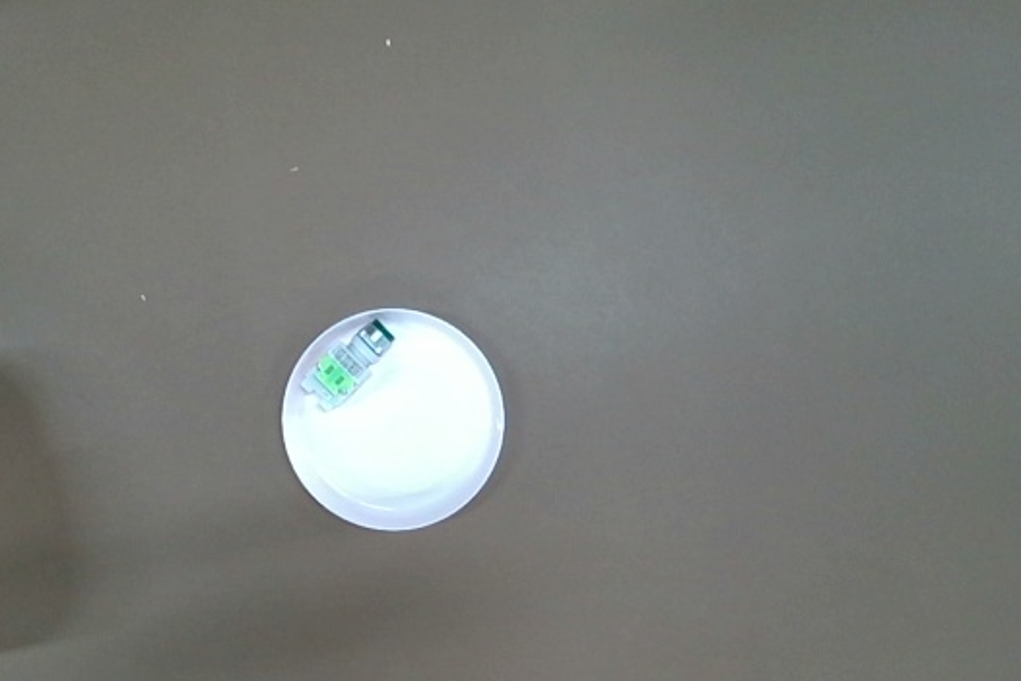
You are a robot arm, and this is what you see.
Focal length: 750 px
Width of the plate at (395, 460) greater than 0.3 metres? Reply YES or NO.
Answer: NO
